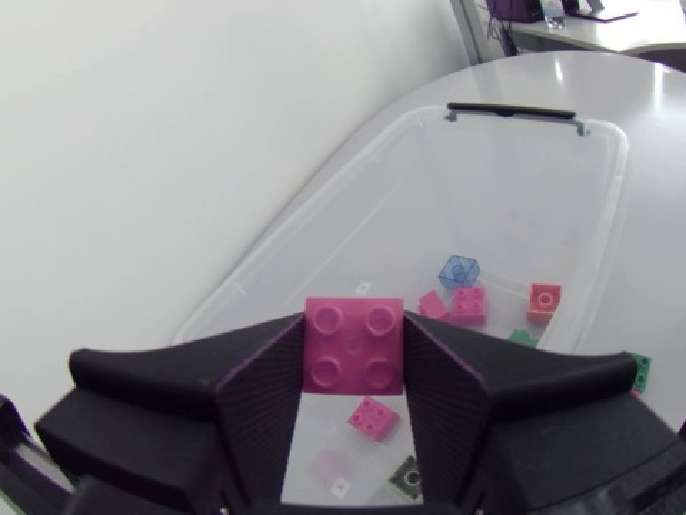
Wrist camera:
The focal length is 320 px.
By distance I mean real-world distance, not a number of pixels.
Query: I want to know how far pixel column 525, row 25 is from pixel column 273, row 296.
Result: A string stretched from pixel column 525, row 25 to pixel column 273, row 296 would measure 52 inches.
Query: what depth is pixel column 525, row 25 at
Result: The camera is separated from pixel column 525, row 25 by 34 inches.
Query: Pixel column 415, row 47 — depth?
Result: Pixel column 415, row 47 has a depth from the camera of 34 inches.
